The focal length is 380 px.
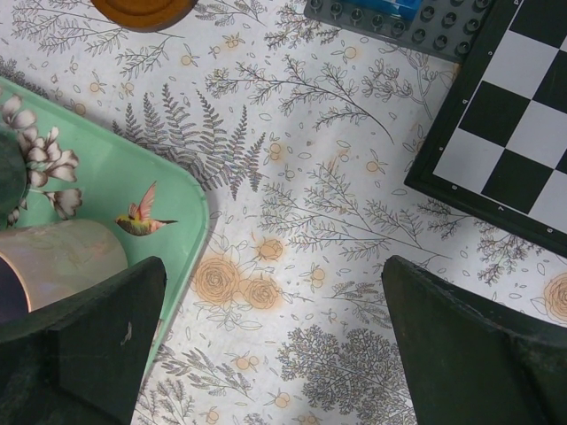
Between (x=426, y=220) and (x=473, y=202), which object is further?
(x=426, y=220)

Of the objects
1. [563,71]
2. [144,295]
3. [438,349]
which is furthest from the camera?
[563,71]

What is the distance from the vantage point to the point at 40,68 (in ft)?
1.117

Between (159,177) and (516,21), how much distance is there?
290mm

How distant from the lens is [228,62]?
1.030 feet

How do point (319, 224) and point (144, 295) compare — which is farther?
point (319, 224)

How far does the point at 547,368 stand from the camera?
0.060 meters

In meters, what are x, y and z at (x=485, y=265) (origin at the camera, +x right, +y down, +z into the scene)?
(0.156, 0.041, 0.297)

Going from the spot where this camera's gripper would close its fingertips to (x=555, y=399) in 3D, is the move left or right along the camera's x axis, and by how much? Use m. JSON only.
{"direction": "right", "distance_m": 0.046}

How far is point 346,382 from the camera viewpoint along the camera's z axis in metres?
0.323

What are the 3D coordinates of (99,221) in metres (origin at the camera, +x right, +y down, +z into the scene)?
(-0.166, 0.008, 0.340)

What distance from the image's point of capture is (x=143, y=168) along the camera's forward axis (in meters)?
0.330

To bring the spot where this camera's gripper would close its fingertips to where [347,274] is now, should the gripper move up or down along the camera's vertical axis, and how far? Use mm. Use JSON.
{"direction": "down", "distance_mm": 30}

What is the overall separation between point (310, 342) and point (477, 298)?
0.244 metres

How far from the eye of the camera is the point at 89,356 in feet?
0.290

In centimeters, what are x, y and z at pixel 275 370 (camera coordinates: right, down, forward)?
(-0.8, 13.8, 33.2)

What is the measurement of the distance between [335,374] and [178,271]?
6.34 inches

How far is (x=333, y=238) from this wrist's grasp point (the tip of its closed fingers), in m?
0.170

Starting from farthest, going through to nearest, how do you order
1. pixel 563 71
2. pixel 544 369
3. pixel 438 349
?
pixel 563 71
pixel 438 349
pixel 544 369

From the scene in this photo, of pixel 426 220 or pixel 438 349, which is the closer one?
pixel 438 349

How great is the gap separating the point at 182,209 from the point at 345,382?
7.98 inches

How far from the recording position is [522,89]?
0.264 metres

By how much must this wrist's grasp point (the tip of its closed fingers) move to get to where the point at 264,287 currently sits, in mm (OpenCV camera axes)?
(-13, 44, 177)

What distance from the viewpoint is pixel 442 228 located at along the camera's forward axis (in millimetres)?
300

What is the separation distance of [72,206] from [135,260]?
77mm

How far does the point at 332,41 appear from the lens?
0.984ft

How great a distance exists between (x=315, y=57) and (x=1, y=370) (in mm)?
293
